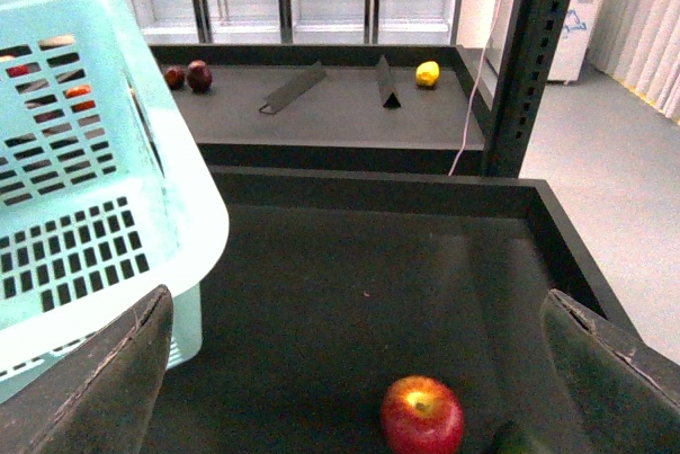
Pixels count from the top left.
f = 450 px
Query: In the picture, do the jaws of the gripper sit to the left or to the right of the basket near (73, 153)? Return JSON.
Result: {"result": "right"}
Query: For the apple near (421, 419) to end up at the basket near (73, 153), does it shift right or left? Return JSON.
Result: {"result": "left"}
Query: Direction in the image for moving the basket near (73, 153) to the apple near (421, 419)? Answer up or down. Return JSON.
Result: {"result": "down"}
